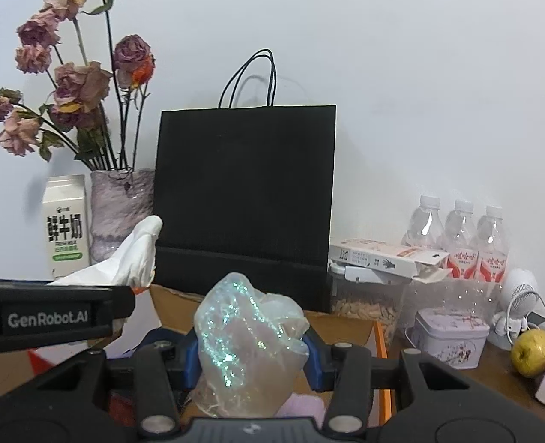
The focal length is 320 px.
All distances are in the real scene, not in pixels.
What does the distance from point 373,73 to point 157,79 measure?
1.246 feet

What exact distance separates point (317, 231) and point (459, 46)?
0.42 metres

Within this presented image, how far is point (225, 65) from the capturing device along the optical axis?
0.50m

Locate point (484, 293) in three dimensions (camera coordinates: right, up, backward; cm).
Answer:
(34.4, -10.4, -42.0)

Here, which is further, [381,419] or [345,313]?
[345,313]

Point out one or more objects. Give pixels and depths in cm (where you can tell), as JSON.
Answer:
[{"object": "lilac tin", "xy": [450, 336], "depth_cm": 35.0}, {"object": "yellow apple", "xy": [532, 351]}]

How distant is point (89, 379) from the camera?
6.4cm

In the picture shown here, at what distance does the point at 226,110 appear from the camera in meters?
0.41

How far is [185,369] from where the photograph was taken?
8.7 cm

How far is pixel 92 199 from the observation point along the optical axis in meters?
0.44

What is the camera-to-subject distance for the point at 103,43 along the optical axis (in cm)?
53.5

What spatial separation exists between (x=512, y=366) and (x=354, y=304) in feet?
0.93

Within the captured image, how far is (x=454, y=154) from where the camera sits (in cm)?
45.4

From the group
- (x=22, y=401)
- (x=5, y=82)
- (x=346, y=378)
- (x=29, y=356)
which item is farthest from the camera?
(x=5, y=82)

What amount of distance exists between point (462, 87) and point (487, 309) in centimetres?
36.8

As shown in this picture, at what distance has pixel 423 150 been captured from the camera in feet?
1.52

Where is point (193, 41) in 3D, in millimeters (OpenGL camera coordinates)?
(-139, 336, -507)

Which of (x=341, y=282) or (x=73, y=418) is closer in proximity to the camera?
(x=73, y=418)
